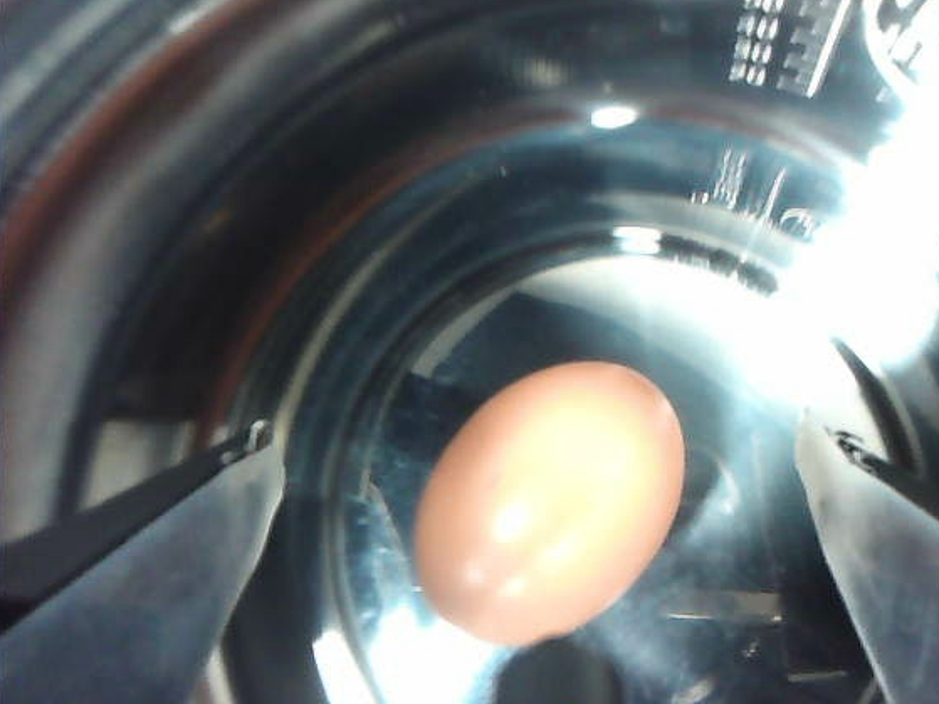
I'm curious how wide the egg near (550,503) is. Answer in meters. About 0.043 m
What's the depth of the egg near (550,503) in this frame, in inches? About 5.0 in
